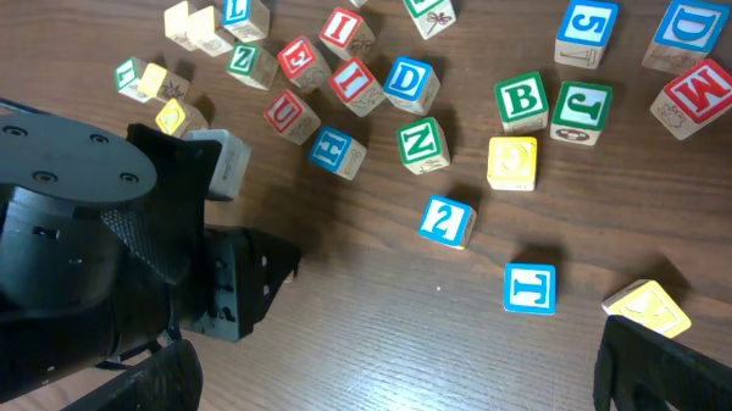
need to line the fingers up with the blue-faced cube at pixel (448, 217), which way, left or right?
right
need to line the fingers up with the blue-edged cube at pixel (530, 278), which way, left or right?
right
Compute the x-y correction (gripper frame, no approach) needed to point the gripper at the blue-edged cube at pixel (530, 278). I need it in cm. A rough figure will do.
right: 9 cm and down: 7 cm
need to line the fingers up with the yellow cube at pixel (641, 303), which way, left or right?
right
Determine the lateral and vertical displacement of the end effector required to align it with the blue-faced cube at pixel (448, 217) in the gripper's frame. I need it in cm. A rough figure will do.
right: 4 cm and down: 4 cm
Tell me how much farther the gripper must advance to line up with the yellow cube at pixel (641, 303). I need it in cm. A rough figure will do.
11 cm
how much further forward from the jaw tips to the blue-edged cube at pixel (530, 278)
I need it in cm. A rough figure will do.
14 cm
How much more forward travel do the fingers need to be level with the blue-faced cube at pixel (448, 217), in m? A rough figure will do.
0.17 m
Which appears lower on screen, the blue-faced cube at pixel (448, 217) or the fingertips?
the fingertips
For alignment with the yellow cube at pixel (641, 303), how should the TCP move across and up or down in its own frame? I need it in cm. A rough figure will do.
right: 14 cm and down: 7 cm
